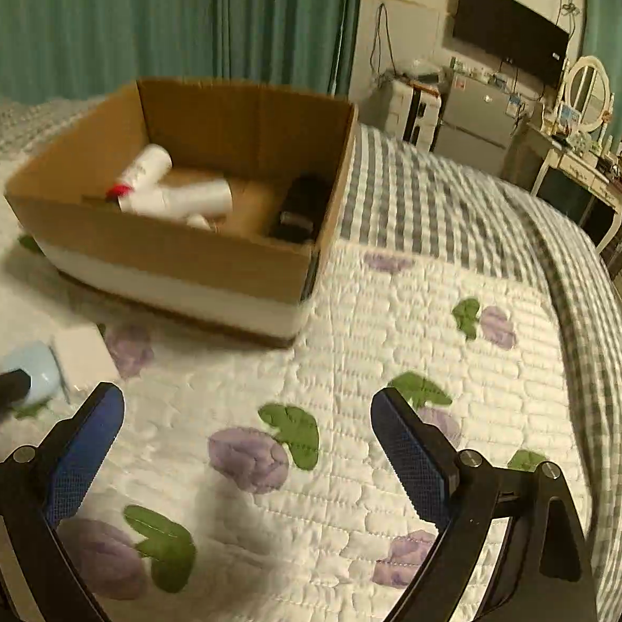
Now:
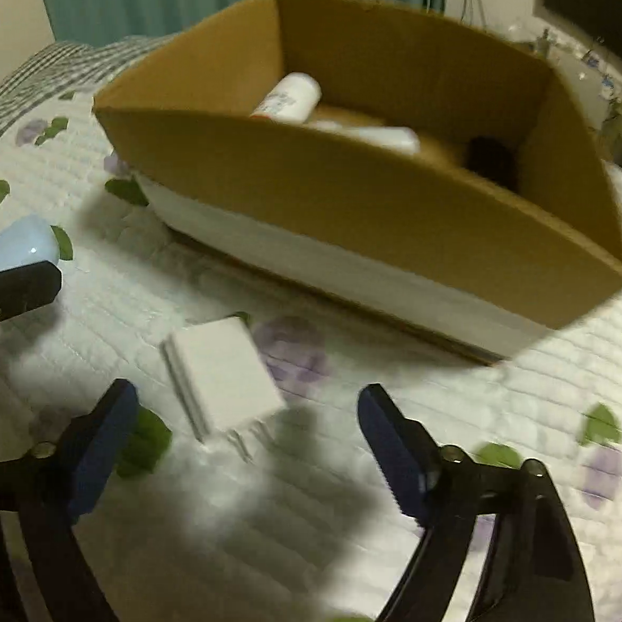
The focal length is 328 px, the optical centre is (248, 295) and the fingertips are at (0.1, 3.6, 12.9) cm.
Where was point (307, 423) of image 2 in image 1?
[136, 390]
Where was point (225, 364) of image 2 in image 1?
[85, 354]
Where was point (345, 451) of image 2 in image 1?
[160, 407]
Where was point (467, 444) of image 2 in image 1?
[254, 403]
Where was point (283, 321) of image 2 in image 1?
[125, 328]
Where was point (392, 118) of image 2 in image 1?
[229, 171]
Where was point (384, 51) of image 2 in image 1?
[217, 120]
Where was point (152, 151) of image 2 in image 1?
[43, 223]
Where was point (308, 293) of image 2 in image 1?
[145, 307]
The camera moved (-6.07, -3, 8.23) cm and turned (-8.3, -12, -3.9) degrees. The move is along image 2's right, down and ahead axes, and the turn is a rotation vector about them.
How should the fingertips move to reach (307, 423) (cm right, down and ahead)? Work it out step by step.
In image 1: (136, 390)
Lens distortion: too large to triangulate
Depth by eye ≈ 14.1 cm
Right of the camera ≈ 2.7 cm
Down from the camera ≈ 5.8 cm
From the fingertips = (right, down, depth) - fingertips = (2.7, 5.8, 14.1) - (0.1, 3.6, 12.9) = (2.6, 2.2, 1.2) cm
If I closed now, would that point be between the fingertips? no
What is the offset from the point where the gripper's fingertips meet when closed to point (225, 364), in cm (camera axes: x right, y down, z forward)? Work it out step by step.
In image 1: (85, 354)
Lens distortion: too large to triangulate
Depth by eye ≈ 14.8 cm
Right of the camera = (x - centre x) × depth / focal length = (225 - 248) × 14.8 / 328 = -1.0 cm
Down from the camera = (y - centre y) × depth / focal length = (364 - 295) × 14.8 / 328 = 3.1 cm
From the fingertips = (right, down, depth) - fingertips = (-1.0, 3.1, 14.8) - (0.1, 3.6, 12.9) = (-1.1, -0.5, 1.9) cm
If I closed now, would that point be between the fingertips? no
